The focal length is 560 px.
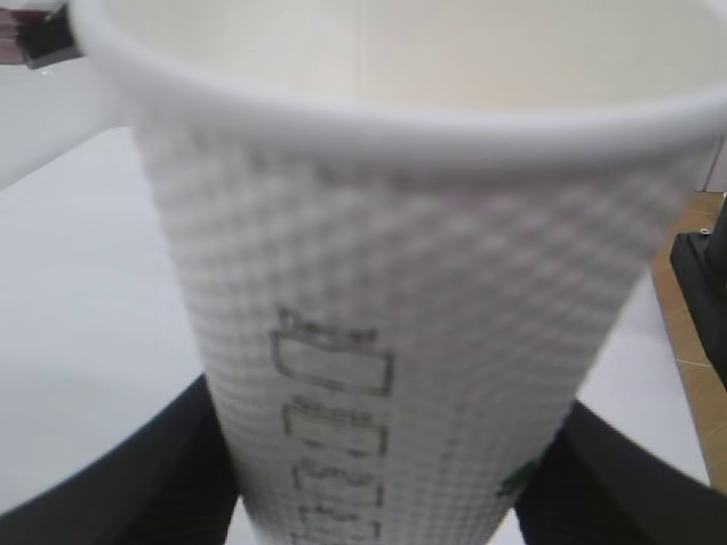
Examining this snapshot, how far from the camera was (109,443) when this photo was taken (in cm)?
31.3

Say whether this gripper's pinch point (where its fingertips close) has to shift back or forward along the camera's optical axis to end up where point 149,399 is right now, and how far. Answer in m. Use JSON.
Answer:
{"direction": "forward", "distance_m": 0.218}

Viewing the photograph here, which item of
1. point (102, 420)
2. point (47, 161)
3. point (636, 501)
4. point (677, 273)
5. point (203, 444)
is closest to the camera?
point (636, 501)

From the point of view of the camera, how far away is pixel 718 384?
0.356 m

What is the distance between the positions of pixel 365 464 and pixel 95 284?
412mm

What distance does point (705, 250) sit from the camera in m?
0.421

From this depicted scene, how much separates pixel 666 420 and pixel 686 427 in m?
0.011

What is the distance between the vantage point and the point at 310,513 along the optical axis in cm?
8.8

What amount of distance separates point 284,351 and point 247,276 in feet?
0.034

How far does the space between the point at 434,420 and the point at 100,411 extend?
12.47 inches

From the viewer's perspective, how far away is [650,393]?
346 mm

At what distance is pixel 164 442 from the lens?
0.280 feet

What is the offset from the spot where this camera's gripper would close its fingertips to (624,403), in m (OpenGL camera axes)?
(0.155, -0.058, -0.219)

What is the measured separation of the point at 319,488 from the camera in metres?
0.082

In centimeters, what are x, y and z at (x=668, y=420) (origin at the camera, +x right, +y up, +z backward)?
(17.8, -9.7, -32.9)

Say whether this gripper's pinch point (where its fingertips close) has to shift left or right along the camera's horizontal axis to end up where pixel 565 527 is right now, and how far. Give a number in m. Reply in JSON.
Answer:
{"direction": "right", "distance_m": 0.028}

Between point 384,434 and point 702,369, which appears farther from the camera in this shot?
point 702,369

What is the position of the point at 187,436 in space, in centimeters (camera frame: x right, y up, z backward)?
(-2.7, -2.8, -8.7)

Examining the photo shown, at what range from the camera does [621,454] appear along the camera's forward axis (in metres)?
0.081

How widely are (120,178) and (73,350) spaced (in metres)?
0.258

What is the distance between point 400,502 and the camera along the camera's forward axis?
0.268 feet

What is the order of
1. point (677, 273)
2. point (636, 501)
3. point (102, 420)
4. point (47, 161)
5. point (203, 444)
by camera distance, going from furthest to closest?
point (47, 161) → point (677, 273) → point (102, 420) → point (203, 444) → point (636, 501)

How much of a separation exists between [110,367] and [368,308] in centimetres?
34.8

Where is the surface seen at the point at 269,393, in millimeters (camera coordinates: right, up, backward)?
(-12, -18, -72)

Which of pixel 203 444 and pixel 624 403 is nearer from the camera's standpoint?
pixel 203 444

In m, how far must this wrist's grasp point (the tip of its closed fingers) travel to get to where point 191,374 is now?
0.263

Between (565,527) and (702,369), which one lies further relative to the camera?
(702,369)
